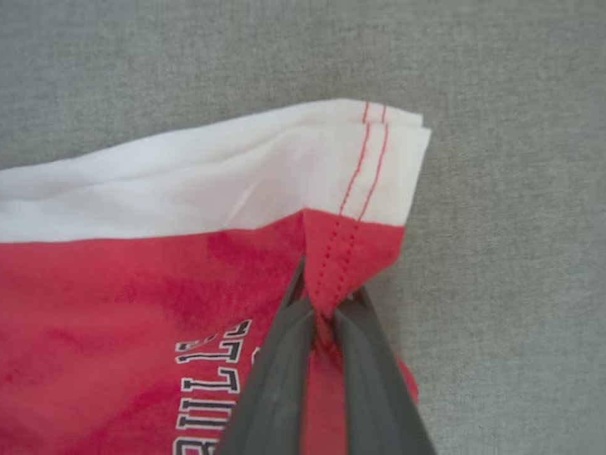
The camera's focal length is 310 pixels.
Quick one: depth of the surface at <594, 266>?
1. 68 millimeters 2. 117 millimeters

2. 117 millimeters

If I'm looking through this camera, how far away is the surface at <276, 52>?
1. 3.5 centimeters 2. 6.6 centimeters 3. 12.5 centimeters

3. 12.5 centimeters

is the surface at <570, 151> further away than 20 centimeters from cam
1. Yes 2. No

2. No

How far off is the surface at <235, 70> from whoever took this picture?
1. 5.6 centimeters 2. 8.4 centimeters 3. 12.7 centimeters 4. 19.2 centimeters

3. 12.7 centimeters

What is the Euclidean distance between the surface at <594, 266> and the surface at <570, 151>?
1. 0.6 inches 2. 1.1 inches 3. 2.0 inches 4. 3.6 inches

3. 2.0 inches

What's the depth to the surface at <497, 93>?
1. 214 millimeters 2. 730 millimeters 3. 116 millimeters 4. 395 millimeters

3. 116 millimeters

